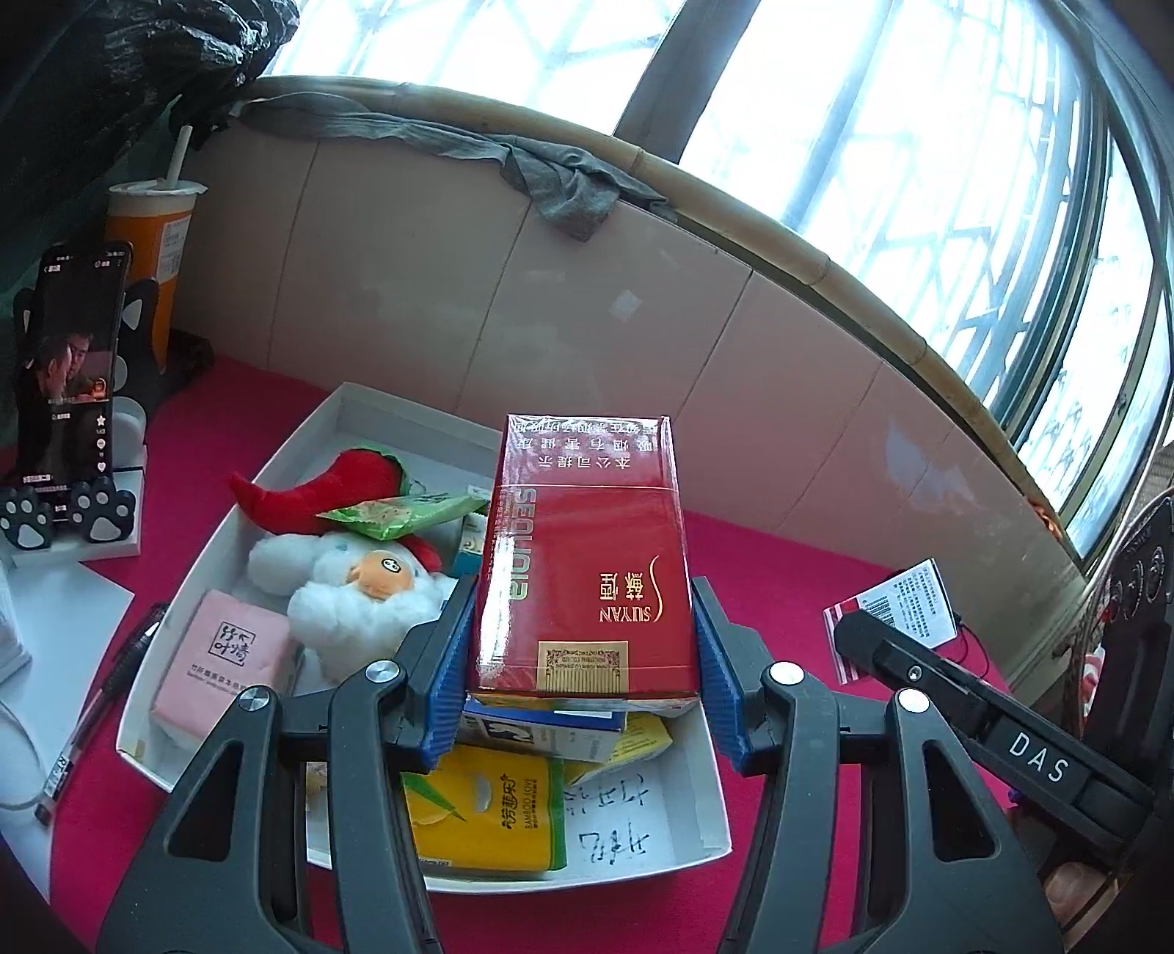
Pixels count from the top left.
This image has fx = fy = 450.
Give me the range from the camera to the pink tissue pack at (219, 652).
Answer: 5 in
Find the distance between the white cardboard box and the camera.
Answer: 13 in
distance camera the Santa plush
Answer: 7 in
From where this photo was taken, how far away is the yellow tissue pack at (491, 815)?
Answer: 5 in
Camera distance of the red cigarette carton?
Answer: 4 in
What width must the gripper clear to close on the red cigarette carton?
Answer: 2 in
